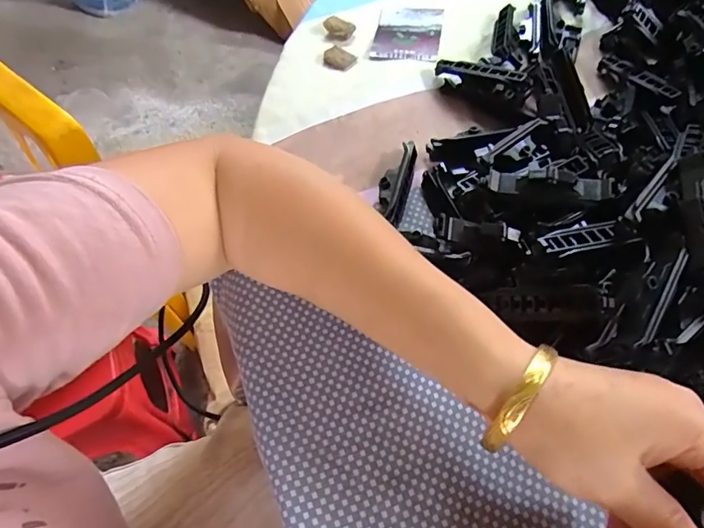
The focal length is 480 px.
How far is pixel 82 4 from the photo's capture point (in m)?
2.095

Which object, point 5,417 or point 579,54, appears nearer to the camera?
point 5,417

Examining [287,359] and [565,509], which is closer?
[565,509]

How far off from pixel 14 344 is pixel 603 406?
0.232 metres

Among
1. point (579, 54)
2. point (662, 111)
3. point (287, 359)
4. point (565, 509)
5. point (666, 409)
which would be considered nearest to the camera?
point (666, 409)

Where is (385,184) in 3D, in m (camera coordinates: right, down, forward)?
(0.025, -0.057, 0.344)

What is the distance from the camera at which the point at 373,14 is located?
0.475 meters

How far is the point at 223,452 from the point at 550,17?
0.468m

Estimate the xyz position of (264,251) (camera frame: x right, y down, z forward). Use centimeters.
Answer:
(-4.9, -0.7, 27.4)

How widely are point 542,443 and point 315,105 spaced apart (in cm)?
31.0

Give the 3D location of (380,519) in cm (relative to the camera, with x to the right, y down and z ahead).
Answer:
(1.5, 13.0, 24.5)

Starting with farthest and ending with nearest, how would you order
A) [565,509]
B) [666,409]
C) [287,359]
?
[287,359] > [565,509] > [666,409]

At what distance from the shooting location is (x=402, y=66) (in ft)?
1.385

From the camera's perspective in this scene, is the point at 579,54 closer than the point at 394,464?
No

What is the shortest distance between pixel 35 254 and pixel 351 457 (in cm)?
17.7

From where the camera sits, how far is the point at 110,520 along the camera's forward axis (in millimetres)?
301

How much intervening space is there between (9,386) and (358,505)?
0.548 feet

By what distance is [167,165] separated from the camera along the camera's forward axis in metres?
0.268

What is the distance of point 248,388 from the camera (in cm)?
28.5

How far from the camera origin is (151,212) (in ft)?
0.796

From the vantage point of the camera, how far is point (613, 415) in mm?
184

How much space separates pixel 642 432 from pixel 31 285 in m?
0.247

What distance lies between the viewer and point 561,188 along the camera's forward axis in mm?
295
